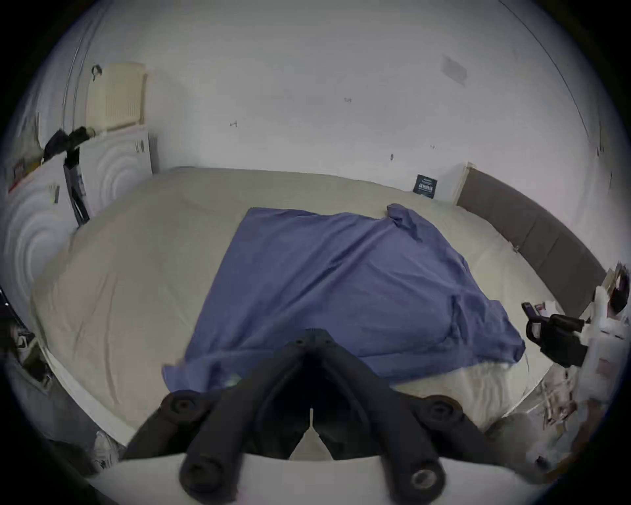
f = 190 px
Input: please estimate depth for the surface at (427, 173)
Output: 1048mm.
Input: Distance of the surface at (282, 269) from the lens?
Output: 325mm.
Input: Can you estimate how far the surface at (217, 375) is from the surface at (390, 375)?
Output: 216mm.
